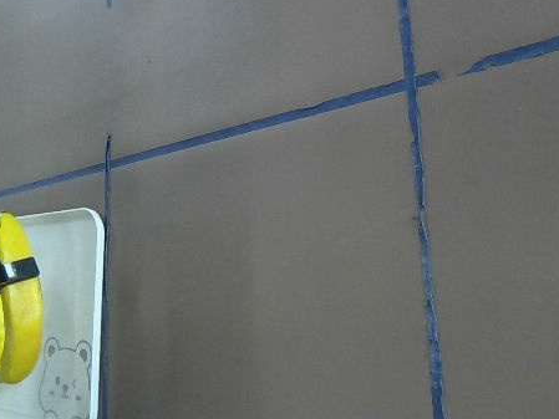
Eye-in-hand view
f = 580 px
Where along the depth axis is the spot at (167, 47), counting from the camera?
Roughly 65.0cm.
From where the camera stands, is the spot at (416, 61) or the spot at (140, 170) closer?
The spot at (416, 61) is the nearer one.
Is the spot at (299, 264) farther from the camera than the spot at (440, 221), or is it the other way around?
The spot at (299, 264) is more distant.
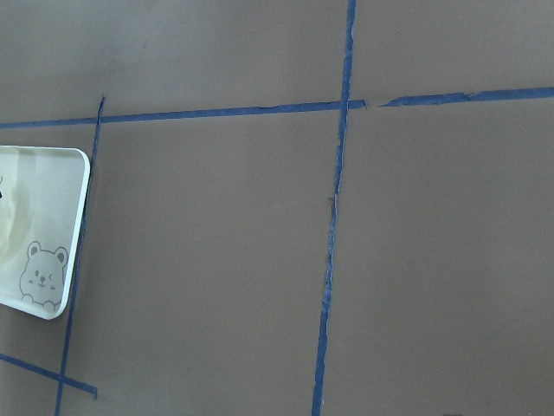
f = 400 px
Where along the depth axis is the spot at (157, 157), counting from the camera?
Roughly 56.9cm.
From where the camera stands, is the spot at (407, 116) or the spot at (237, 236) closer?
The spot at (407, 116) is the nearer one.
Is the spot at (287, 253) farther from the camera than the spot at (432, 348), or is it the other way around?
The spot at (287, 253) is more distant.
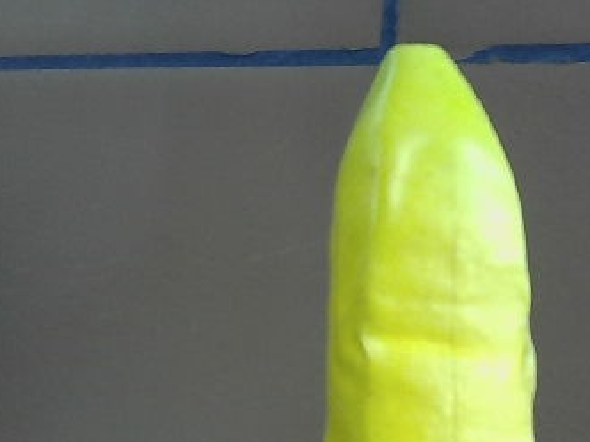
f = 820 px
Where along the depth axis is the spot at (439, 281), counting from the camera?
Roughly 12.2cm.
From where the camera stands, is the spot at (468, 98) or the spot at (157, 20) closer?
The spot at (468, 98) is the nearer one.
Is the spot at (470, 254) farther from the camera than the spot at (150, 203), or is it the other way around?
The spot at (150, 203) is more distant.
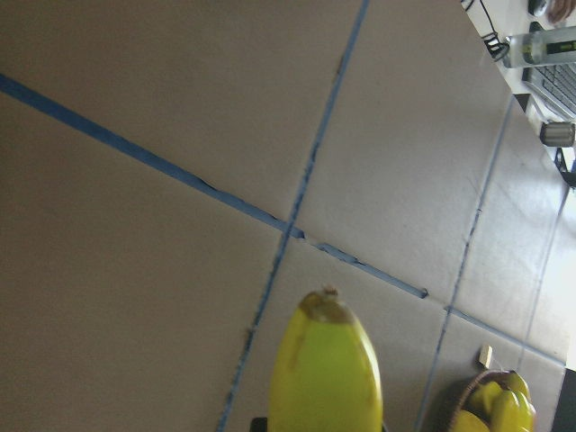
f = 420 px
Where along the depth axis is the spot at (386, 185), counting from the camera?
Roughly 53.6cm.
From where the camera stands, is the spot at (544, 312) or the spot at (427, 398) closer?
The spot at (427, 398) is the nearer one.
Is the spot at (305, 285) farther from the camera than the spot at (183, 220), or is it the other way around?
The spot at (305, 285) is more distant.
